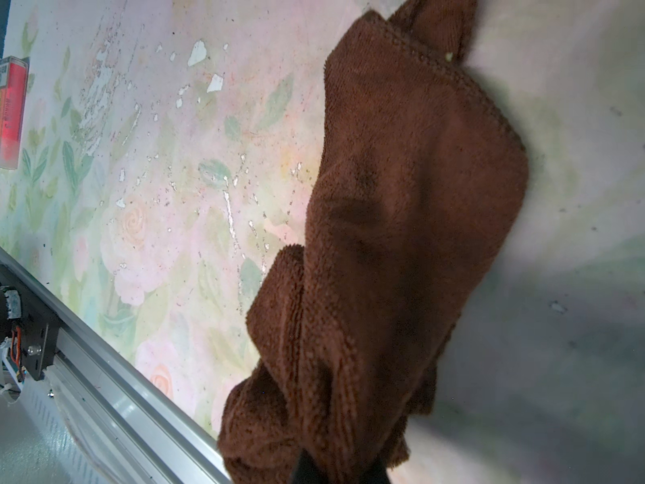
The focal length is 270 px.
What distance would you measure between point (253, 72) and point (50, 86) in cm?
34.4

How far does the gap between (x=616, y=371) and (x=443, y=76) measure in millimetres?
127

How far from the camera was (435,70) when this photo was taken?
0.397ft

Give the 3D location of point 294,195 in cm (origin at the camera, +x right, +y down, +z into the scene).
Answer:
(-1.7, -2.6, 16.7)

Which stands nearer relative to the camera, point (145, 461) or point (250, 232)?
point (250, 232)

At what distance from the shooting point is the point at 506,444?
109 mm

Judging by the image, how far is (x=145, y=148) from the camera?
9.69 inches

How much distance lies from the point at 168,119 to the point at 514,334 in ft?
0.903

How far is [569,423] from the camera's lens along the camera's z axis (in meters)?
0.101

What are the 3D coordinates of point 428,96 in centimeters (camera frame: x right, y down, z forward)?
(4.7, -6.0, 12.2)

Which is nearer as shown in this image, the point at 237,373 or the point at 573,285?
the point at 573,285

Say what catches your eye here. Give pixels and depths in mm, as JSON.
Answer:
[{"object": "rail", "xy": [128, 389], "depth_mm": 242}, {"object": "floral tabletop", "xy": [150, 209], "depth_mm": 237}, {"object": "brown cloth", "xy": [401, 209], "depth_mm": 115}]

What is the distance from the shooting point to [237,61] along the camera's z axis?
198 mm

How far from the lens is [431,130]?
0.394ft

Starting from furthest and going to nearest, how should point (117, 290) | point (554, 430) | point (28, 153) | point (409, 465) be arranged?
1. point (28, 153)
2. point (117, 290)
3. point (409, 465)
4. point (554, 430)

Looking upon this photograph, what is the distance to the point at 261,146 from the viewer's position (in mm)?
182

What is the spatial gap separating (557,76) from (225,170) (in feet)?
0.612

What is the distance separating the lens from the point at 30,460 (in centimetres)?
32.3
